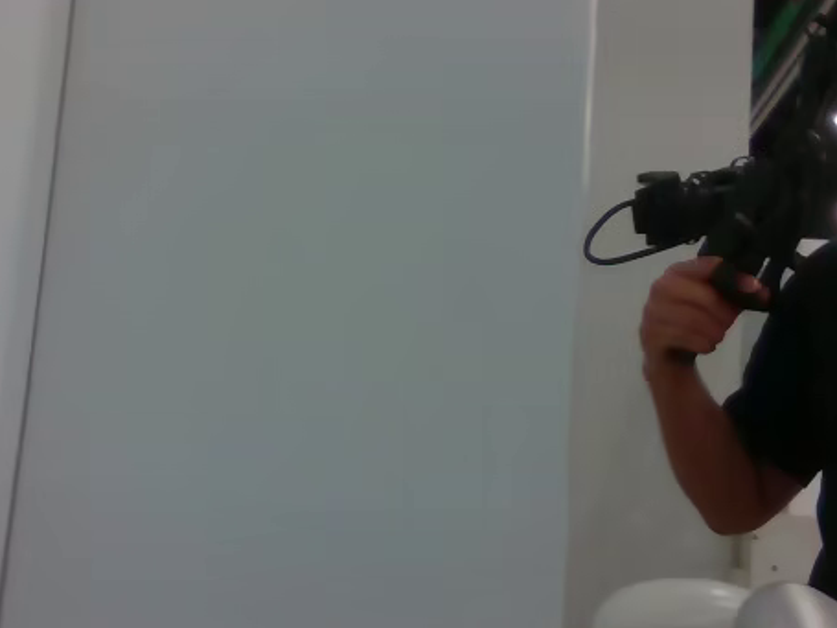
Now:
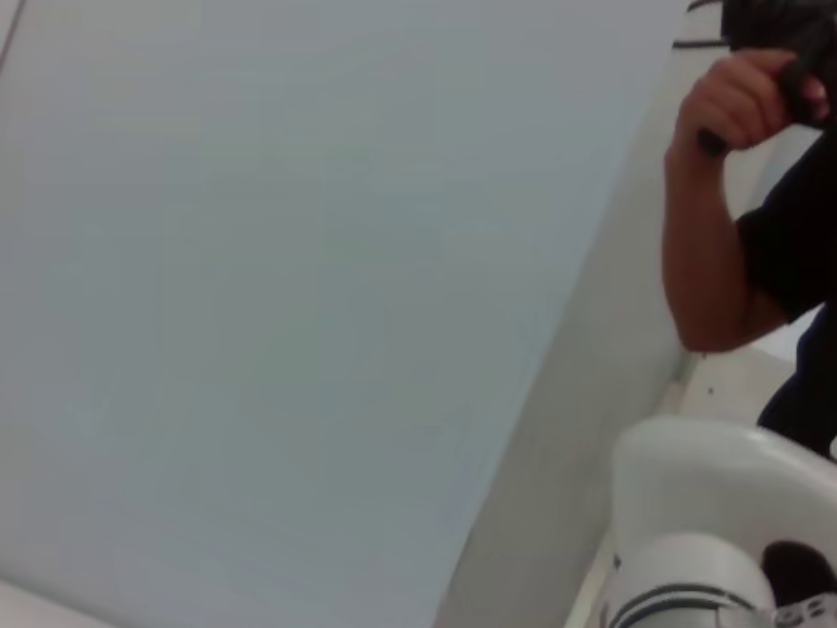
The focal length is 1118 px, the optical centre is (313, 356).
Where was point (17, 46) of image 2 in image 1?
[37, 465]
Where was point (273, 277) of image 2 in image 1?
[308, 598]
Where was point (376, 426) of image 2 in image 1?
out of view
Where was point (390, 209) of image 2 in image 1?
[394, 506]
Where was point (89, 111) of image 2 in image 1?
[110, 501]
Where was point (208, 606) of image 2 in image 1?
out of view
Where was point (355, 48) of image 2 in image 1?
[322, 380]
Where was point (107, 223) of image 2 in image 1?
[150, 594]
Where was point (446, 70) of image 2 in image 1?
[403, 376]
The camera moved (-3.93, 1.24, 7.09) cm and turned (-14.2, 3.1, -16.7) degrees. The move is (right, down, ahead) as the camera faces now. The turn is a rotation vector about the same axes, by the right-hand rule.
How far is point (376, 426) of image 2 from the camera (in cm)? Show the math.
In image 1: out of view, so can't triangulate
Estimated depth ≈ 74.1 cm
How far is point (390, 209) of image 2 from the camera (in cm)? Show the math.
In image 1: (394, 506)
Lens distortion: small
Corrected for the turn = (394, 506) rotated by (14.2, -3.1, 16.7) degrees = (328, 239)
Parallax in x = 328 − 390 = -62 px
Pixels from centre = 328 − 313 = 15 px
Depth = (focal length × move right − pixels from centre × move ahead) / parallax = (1118 × (-3.93) − 15 × 7.09) / (-62) = (-4393.74 − 106.35) / (-62) = -4500.09 / (-62) = 72.6 cm
